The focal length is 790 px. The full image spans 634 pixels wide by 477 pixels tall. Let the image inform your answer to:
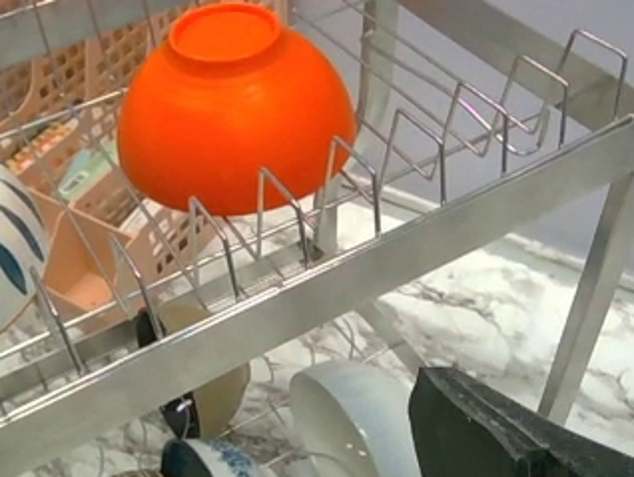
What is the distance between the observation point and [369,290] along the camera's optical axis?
0.998ft

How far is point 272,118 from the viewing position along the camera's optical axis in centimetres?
32.5

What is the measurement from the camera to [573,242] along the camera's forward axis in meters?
0.78

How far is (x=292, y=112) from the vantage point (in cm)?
33.0

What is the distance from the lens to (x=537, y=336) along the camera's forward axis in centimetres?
71.5

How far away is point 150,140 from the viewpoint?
0.33 metres

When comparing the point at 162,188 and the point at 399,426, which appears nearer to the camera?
the point at 162,188

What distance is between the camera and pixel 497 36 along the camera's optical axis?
40.0 cm

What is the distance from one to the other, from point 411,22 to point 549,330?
30.0 cm

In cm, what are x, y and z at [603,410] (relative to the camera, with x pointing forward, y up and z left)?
(66.1, -14.0, -23.0)

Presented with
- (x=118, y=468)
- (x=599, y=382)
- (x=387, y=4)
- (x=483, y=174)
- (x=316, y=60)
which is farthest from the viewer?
(x=483, y=174)

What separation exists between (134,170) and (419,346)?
42.2 centimetres

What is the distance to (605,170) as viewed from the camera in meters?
0.35

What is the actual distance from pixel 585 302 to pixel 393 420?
0.14 meters

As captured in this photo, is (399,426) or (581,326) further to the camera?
(399,426)

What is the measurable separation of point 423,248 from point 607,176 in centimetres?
9.7

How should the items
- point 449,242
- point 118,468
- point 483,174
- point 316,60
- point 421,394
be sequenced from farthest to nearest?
point 483,174 > point 118,468 > point 316,60 > point 449,242 > point 421,394

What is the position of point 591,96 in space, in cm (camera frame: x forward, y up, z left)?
(35.9, 6.1, -11.7)

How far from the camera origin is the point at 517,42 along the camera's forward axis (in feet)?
1.28

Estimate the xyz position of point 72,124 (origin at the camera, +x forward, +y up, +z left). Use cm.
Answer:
(88.7, 13.1, 28.1)

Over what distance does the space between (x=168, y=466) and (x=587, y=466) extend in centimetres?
44.0

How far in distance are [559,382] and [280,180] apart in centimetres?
23.4

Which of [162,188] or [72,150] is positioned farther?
[72,150]
